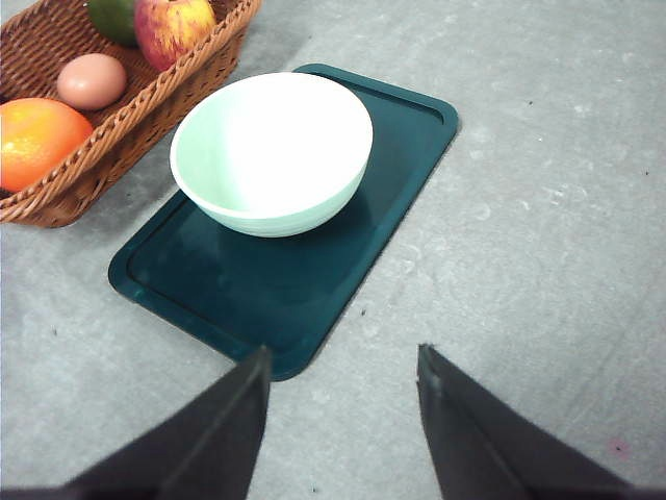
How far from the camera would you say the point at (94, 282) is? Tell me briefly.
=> Approximately 33.5 cm.
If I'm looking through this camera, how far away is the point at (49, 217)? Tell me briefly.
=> That's 34.3 cm.
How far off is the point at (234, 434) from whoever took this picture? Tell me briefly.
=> I'd say 9.3 cm.
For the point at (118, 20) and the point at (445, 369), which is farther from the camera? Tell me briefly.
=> The point at (118, 20) is further away.
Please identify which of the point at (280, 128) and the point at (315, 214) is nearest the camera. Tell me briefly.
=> The point at (315, 214) is closest.
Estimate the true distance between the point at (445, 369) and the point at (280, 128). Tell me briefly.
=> Around 27.8 cm.
